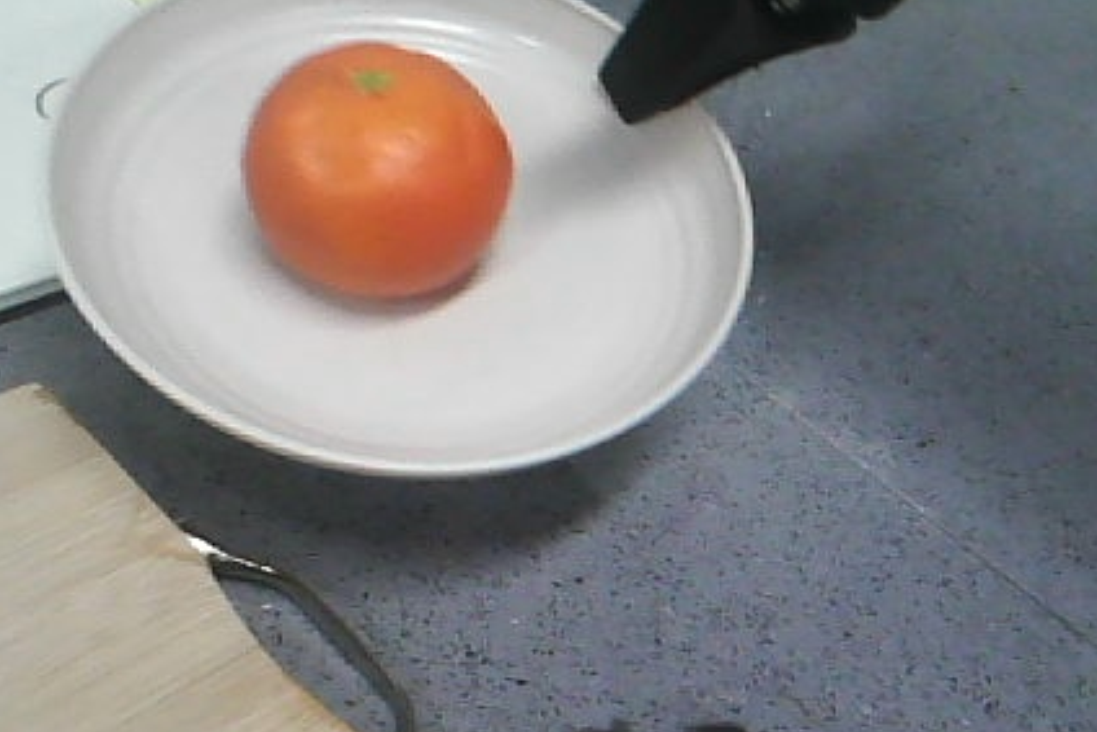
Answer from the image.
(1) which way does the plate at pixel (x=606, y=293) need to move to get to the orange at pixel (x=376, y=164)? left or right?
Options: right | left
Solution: left
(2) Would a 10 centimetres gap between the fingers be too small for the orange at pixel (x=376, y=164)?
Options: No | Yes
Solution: No
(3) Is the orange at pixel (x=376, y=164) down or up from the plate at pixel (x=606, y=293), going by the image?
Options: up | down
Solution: up
